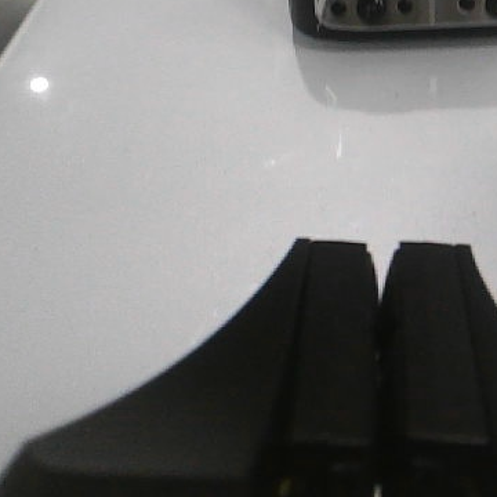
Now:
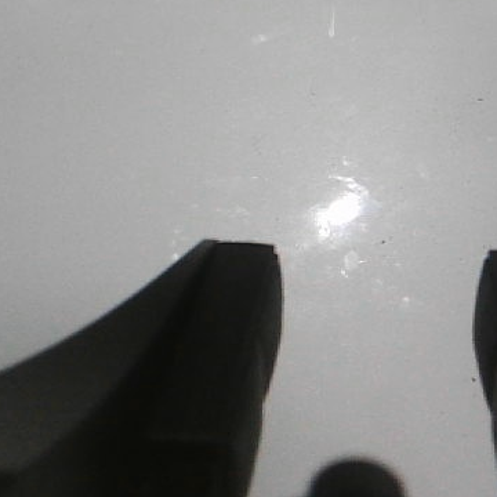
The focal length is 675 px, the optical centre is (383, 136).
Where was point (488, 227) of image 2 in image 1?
hidden
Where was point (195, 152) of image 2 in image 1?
[215, 262]
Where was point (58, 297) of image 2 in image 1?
[85, 396]
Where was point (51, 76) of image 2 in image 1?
[88, 194]
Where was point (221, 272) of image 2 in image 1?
on the gripper
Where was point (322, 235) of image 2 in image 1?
hidden
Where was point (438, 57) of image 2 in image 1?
[435, 177]
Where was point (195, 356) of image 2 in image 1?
on the gripper
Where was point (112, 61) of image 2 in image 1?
[143, 181]
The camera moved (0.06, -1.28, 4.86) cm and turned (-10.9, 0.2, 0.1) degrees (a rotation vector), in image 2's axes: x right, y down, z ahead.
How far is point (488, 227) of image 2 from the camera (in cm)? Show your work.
Match in image 1: hidden, so can't triangulate
Depth by eye ≈ 37.9 cm
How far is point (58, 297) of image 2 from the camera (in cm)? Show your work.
Match in image 1: (85, 396)
Lens distortion: small
Without the rotation = (85, 396) rotated by (10.9, -0.2, -0.1) degrees = (98, 258)
Disparity in x = 98 − 58 = 40 px
Pixels from centre = 98 − 383 = -285 px
Depth = (focal length × move right − pixels from centre × move ahead) ÷ disparity = (675 × 0.06 − (-285) × 4.86) ÷ 40 = (40.5 − (-1385.1)) ÷ 40 = 1425.6 ÷ 40 = 35.6 cm
